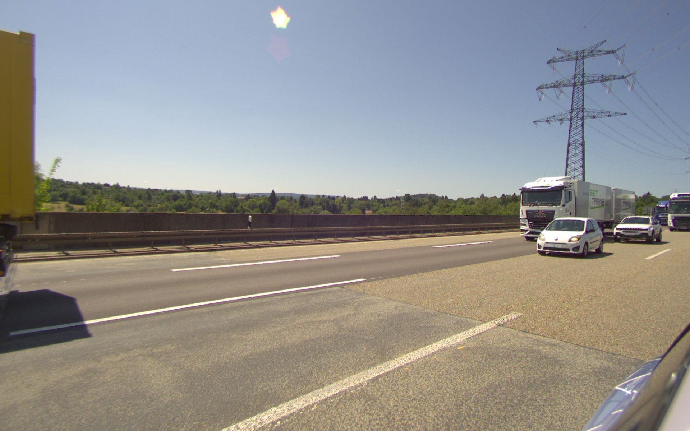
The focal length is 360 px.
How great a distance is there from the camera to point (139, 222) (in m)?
13.9

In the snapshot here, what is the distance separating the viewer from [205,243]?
50.0 ft

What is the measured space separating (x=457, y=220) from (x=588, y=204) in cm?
915

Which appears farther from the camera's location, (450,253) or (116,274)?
(450,253)

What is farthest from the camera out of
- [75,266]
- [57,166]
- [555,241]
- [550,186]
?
[550,186]

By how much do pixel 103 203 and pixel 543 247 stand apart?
21747 mm

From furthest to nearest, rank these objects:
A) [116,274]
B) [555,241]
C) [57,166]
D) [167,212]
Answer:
1. [57,166]
2. [167,212]
3. [555,241]
4. [116,274]

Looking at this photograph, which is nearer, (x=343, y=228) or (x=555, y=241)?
(x=555, y=241)

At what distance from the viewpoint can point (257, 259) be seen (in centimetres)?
1142

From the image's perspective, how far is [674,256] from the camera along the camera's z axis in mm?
13244

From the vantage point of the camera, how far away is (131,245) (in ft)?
45.0

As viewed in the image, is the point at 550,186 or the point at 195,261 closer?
the point at 195,261

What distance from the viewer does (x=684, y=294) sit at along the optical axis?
695 cm

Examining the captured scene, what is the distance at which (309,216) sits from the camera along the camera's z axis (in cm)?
1936

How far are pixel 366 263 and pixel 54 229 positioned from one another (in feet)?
35.2

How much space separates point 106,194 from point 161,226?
7731 millimetres

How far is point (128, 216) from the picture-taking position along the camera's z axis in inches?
539

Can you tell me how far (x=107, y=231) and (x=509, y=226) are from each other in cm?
3182

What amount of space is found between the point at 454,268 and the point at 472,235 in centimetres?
1713

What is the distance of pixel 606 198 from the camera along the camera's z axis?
82.2ft

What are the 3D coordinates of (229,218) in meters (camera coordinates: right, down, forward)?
(-5.11, 0.31, 16.36)

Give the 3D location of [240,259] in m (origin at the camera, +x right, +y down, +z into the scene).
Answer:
(-3.22, 1.50, 11.50)

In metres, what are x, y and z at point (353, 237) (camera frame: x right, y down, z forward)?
(0.74, 1.42, 20.28)
